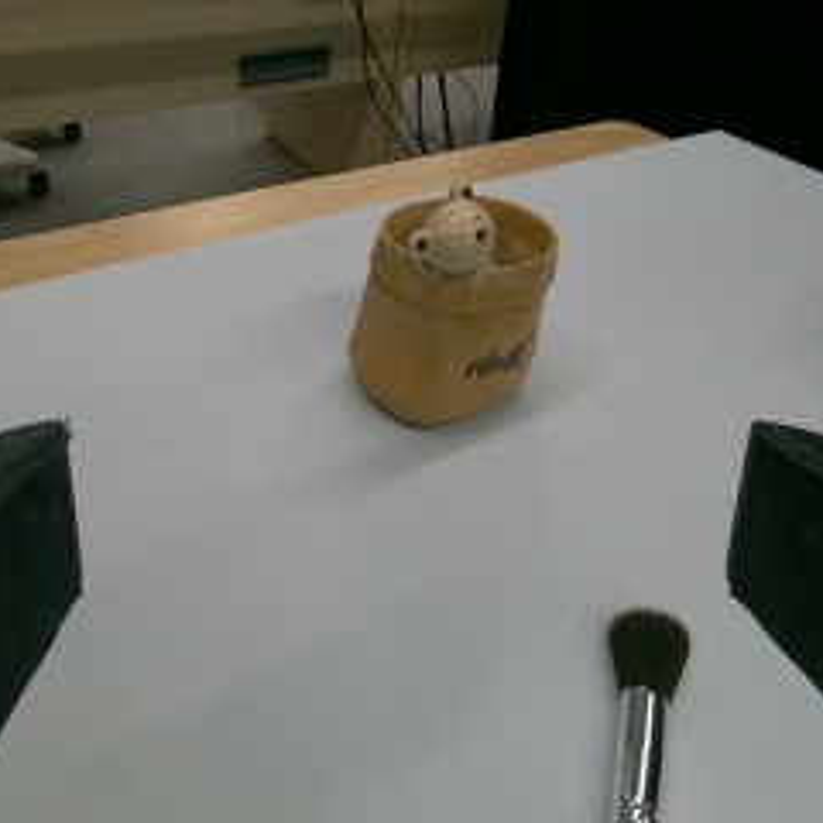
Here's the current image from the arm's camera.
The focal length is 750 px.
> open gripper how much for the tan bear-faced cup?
74 mm
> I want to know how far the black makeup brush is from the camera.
240 mm
